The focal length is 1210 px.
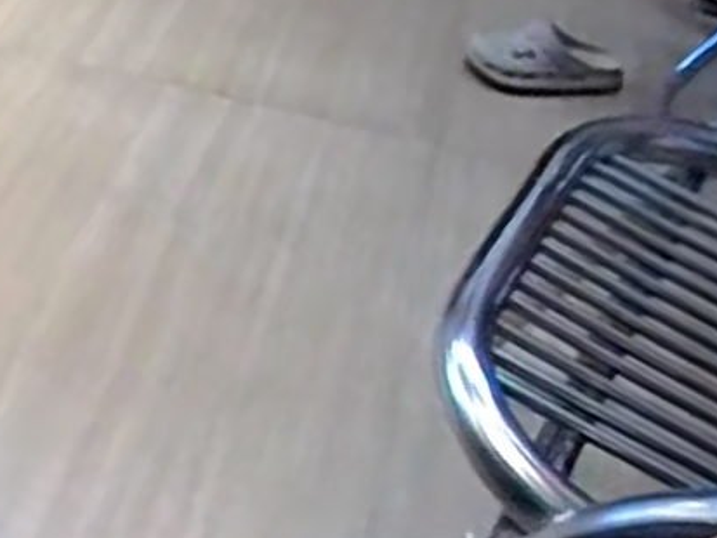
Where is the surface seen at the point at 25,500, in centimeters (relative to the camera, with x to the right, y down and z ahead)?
(-32.8, 22.8, 117.0)

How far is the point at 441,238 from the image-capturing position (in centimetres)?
161.2

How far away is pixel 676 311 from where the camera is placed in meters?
0.848

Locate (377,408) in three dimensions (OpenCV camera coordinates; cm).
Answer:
(1.9, 14.1, 123.2)

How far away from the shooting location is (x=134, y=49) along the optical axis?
1962 millimetres

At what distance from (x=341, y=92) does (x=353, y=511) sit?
2.646ft

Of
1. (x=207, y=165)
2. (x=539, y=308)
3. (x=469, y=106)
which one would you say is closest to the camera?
(x=539, y=308)

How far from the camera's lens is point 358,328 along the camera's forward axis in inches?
55.28

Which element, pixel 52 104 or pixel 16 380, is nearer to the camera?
pixel 16 380

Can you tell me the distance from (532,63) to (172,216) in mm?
671

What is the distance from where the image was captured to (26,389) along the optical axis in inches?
48.98

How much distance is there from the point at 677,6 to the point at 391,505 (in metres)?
1.323

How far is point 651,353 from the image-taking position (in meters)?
0.809

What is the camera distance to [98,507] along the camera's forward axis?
1178 mm

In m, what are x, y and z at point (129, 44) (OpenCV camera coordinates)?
(-0.377, -0.371, 1.957)

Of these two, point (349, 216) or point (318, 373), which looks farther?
point (349, 216)

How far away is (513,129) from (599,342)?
3.747 ft

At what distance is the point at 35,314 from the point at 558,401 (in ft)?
2.379

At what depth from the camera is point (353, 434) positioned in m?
1.215

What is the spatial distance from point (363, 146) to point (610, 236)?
781mm

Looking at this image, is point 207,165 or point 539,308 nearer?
point 539,308

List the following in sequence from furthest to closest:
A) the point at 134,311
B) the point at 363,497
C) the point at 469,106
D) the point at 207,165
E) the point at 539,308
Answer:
the point at 469,106, the point at 207,165, the point at 134,311, the point at 363,497, the point at 539,308

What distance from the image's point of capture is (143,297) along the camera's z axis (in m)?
1.378
